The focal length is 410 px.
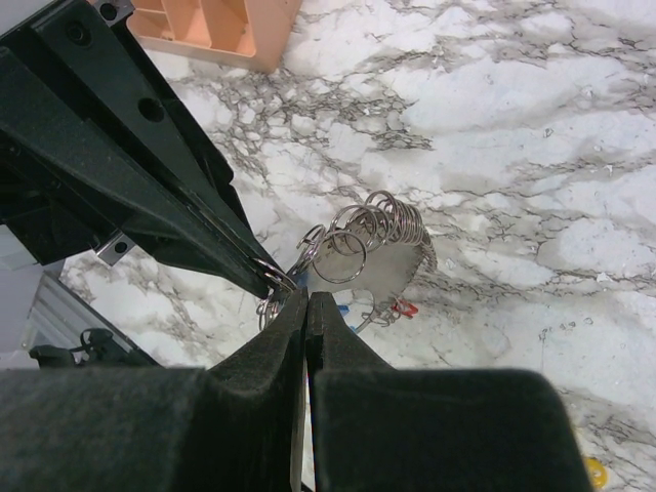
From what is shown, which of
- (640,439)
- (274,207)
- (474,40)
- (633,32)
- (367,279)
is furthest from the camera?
(274,207)

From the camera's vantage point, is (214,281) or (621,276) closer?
(621,276)

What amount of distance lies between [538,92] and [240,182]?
1.149 feet

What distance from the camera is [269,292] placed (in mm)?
164

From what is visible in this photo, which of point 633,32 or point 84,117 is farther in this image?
point 633,32

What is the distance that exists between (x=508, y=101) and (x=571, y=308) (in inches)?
7.67

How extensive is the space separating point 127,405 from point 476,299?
370 millimetres

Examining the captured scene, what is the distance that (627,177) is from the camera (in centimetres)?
32.4

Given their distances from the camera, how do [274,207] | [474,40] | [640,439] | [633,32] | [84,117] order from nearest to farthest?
[84,117] < [640,439] < [633,32] < [474,40] < [274,207]

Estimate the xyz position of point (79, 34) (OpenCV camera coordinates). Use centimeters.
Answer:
(-8.8, -7.5, 14.1)

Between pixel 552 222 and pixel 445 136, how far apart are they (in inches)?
5.13

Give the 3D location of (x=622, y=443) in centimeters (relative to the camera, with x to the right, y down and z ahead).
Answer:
(22.4, 15.0, 30.5)

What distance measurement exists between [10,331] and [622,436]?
2.917ft

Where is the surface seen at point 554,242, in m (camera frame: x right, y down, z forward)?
(0.193, -0.005, 0.344)

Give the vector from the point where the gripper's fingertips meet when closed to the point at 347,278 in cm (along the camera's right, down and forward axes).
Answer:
(1.5, -0.5, 3.2)

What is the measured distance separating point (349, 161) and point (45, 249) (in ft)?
0.970

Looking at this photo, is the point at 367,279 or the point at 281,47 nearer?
the point at 367,279

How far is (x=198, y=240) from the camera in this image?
0.496 ft

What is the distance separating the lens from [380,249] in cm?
18.8

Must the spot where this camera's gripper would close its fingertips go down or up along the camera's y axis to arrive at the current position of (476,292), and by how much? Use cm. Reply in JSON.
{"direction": "down", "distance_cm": 2.3}

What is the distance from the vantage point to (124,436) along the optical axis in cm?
3.1

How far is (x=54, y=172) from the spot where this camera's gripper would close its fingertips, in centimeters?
11.2

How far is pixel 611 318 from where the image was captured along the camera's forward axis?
1.043ft

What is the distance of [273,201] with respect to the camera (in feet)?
1.619

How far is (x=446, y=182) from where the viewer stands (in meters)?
0.395

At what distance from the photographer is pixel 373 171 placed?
1.424 ft

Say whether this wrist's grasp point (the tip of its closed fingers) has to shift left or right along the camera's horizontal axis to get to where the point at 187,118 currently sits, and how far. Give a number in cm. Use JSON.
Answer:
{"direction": "left", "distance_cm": 6.0}
